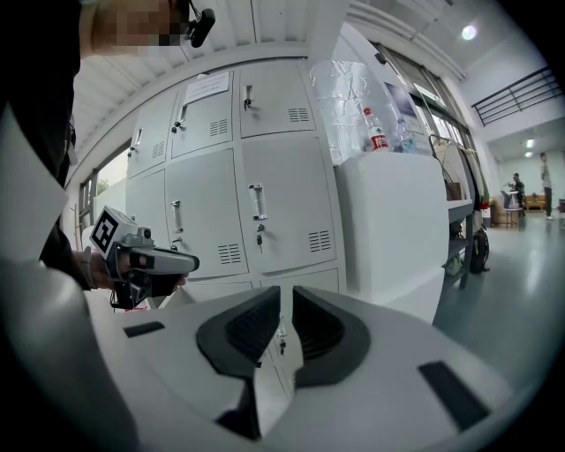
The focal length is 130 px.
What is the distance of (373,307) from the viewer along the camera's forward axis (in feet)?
0.209

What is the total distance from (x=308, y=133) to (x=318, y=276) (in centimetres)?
48.9

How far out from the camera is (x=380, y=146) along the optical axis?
1.318ft

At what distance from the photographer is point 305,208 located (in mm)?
407

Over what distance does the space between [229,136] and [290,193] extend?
301mm

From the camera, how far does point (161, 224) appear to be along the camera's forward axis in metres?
0.397

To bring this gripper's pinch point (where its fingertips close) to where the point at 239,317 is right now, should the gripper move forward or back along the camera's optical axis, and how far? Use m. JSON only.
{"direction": "back", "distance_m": 0.054}

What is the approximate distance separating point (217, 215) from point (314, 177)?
33.4cm

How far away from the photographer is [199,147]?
396 mm

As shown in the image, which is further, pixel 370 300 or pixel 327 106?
pixel 327 106

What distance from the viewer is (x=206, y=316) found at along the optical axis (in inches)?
1.81

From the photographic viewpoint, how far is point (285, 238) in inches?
15.82

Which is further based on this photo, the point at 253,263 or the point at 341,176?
the point at 341,176

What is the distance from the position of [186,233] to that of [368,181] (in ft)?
2.002

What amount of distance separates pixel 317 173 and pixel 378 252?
31.8cm

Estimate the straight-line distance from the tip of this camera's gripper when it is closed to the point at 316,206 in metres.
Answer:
0.338

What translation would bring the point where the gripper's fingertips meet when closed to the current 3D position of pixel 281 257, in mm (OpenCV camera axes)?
(-4, 55, 294)

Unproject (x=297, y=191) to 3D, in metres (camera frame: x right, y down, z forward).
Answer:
(0.040, -0.097, 0.404)

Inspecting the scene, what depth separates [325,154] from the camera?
411 mm

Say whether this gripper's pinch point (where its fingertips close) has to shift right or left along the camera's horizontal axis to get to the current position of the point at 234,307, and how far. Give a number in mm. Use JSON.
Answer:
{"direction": "left", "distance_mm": 19}

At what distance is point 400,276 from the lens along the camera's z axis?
0.371 metres

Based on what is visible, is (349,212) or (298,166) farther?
(349,212)

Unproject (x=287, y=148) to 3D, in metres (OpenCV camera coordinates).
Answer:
(0.008, -0.240, 0.401)

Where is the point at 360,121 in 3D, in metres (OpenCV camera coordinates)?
(0.321, -0.428, 0.439)

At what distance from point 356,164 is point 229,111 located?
493mm
